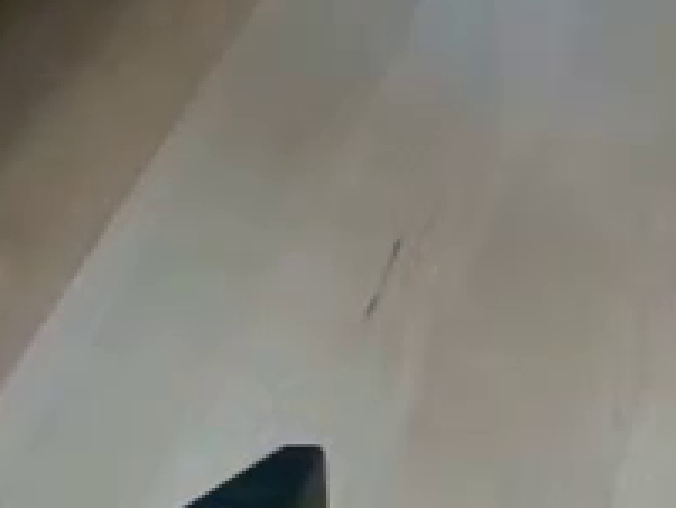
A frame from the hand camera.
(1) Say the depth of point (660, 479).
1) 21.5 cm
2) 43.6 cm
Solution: 1) 21.5 cm
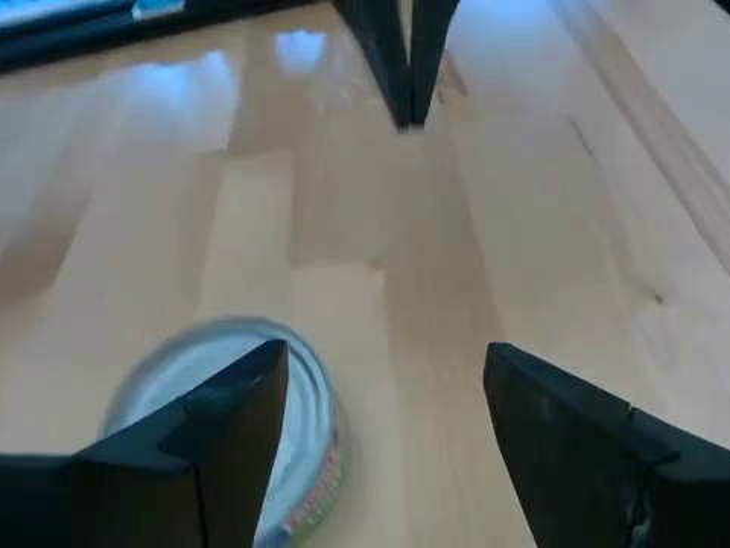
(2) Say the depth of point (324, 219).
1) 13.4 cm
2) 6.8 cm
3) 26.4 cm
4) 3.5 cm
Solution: 3) 26.4 cm
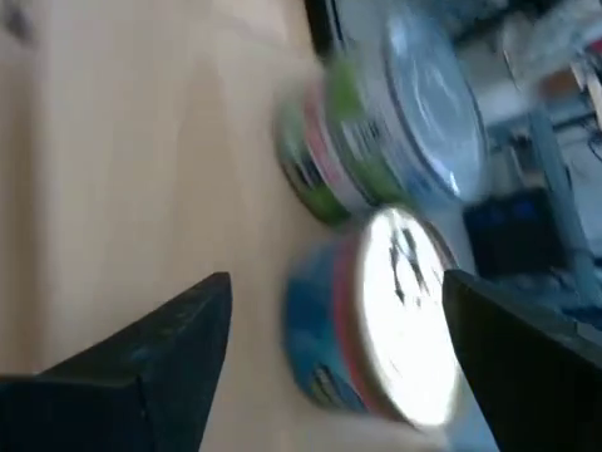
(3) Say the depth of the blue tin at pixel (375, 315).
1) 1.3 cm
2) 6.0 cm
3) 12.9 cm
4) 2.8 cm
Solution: 3) 12.9 cm
